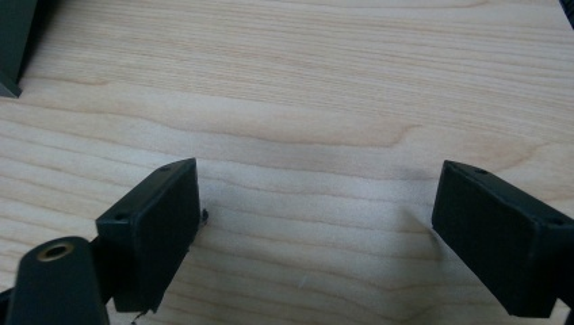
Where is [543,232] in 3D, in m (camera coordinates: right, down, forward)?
(0.051, 0.014, 0.058)

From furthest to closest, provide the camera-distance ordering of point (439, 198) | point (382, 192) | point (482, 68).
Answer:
1. point (482, 68)
2. point (382, 192)
3. point (439, 198)

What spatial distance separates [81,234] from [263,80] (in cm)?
9.2

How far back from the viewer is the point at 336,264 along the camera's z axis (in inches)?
3.82

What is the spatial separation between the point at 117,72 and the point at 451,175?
140 millimetres

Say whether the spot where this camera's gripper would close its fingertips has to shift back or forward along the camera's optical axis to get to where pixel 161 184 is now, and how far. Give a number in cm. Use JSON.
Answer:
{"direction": "back", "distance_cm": 4.1}

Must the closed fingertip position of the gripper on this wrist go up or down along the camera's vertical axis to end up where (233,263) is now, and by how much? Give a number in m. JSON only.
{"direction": "down", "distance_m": 0.026}

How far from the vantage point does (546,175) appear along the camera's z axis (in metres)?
0.12

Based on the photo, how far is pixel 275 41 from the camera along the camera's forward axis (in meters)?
0.15

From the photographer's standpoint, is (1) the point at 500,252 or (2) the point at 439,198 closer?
(1) the point at 500,252

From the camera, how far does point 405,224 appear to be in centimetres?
10.4

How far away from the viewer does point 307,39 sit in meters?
0.15

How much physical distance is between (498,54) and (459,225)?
0.12m

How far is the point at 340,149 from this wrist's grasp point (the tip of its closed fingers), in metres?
0.02

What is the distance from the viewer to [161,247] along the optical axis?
0.07 metres

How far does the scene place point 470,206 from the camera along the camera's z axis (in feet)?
0.25

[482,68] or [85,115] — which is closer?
[85,115]

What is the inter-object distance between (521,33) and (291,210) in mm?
159

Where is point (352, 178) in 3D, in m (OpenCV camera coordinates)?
(0.025, 0.006, 0.112)

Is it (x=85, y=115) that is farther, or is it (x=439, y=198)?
(x=85, y=115)

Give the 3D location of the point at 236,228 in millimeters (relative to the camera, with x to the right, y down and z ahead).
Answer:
(-17, 23, 101)

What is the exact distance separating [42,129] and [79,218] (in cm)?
4.5

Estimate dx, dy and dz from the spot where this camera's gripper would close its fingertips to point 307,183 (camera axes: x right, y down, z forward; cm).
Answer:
(-0.1, 0.1, -0.2)

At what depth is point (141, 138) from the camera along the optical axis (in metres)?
0.12

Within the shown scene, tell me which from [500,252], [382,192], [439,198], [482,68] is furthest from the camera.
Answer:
[482,68]

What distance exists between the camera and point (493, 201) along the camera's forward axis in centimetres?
6.9

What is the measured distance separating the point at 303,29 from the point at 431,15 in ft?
0.24
